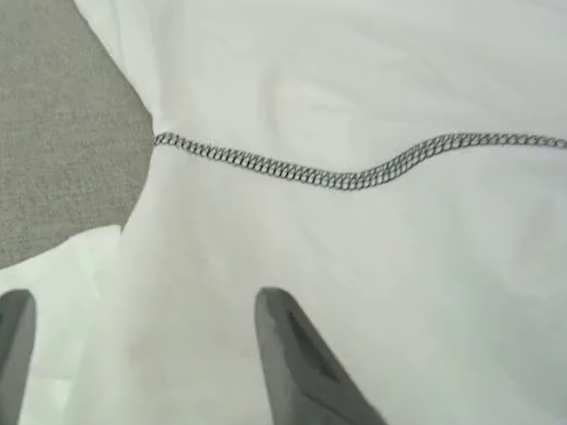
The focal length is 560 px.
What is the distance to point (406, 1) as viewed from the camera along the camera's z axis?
1.008 ft

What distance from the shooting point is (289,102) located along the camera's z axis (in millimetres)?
243

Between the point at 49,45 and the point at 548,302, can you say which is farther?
the point at 49,45

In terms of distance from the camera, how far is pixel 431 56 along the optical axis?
0.916 feet

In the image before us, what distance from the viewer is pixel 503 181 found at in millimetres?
191

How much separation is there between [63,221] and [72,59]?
108mm

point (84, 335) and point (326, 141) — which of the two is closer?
point (84, 335)

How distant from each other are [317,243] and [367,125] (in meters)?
0.063

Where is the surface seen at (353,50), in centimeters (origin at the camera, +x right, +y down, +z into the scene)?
(3.1, -7.5, 27.5)

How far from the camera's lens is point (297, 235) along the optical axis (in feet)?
0.648

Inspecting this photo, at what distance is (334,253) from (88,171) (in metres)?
0.095

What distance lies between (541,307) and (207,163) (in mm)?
114

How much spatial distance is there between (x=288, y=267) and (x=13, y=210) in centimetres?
9.8

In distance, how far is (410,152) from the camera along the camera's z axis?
0.727ft

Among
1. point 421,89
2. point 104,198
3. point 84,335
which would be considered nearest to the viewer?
point 84,335

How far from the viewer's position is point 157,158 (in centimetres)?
19.8

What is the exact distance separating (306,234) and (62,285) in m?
0.084

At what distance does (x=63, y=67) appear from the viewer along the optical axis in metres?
0.251

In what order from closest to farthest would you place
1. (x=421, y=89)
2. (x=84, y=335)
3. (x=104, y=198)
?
(x=84, y=335), (x=104, y=198), (x=421, y=89)

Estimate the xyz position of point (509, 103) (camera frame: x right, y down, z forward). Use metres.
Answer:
(0.090, -0.044, 0.251)

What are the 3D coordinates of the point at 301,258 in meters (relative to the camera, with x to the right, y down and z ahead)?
(0.005, 0.015, 0.192)

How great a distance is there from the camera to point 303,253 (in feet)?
0.635
